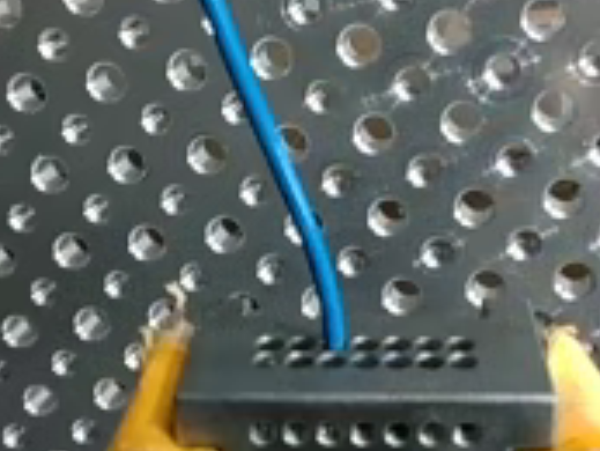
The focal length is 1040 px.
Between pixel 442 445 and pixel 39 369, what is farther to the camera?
pixel 39 369

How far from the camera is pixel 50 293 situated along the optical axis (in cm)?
27.0

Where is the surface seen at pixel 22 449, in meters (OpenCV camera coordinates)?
(-0.074, 0.060, 0.285)

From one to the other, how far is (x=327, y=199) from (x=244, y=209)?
0.067 feet

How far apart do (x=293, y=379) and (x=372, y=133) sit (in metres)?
0.129

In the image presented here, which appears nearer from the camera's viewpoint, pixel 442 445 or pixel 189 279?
pixel 442 445

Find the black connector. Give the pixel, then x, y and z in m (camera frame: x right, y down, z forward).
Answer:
(365,390), at (0.007, 0.018, 0.112)

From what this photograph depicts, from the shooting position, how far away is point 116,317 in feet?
0.868

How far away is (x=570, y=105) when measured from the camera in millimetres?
222

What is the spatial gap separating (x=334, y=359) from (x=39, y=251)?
0.524 ft

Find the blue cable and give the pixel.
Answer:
[241, 78]

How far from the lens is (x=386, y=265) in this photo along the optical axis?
0.800 feet

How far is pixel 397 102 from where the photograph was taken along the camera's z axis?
0.230 m

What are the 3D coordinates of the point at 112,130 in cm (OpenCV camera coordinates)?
(-4.4, -2.2, 24.7)

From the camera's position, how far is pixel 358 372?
11.5cm

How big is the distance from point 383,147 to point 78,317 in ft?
0.299

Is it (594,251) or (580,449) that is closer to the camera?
(580,449)

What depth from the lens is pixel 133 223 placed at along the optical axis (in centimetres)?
25.4

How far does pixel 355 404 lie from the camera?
4.37 inches
